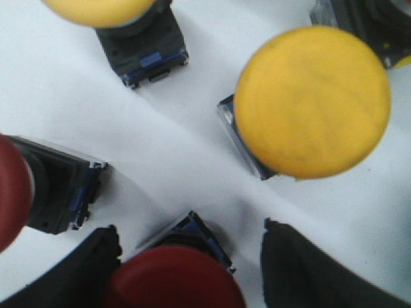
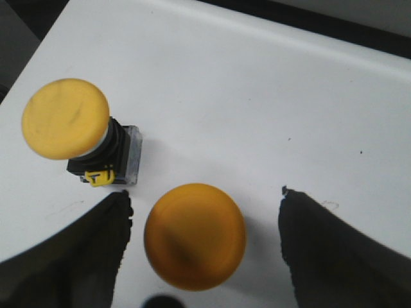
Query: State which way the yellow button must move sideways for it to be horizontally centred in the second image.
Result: right
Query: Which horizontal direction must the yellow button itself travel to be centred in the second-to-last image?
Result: left
